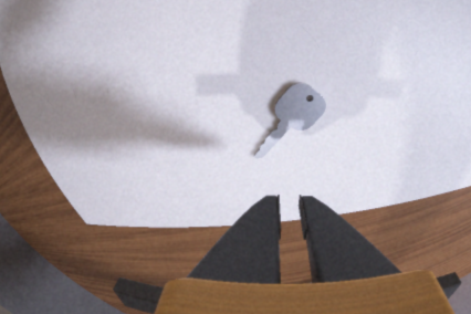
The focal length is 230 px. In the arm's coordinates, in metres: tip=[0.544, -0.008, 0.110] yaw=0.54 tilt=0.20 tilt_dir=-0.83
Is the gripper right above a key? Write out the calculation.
Key: pixel (293, 113)
Where the gripper would land: (282, 149)
Gap right in the picture: about 0.004 m
Gap up in the picture: about 0.026 m
Picture right, in the arm's axes = (cos(yaw), sin(yaw)) = (cos(0.54), sin(0.54)) = (0.858, 0.514)
Picture up, in the arm's axes = (-sin(yaw), cos(yaw)) = (-0.514, 0.858)
Move = gap right * picture right + gap up * picture up = 0.004 * (0.858, 0.514) + 0.026 * (-0.514, 0.858) = (-0.010, 0.024) m
New position = tip + move = (0.544, -0.008) + (-0.010, 0.024) = (0.534, 0.016) m
Distance to move = sqrt((-0.010)^2 + 0.024^2) = 0.026 m
Lined up (within 0.02 m)? 0.026 >= 0.02, so no
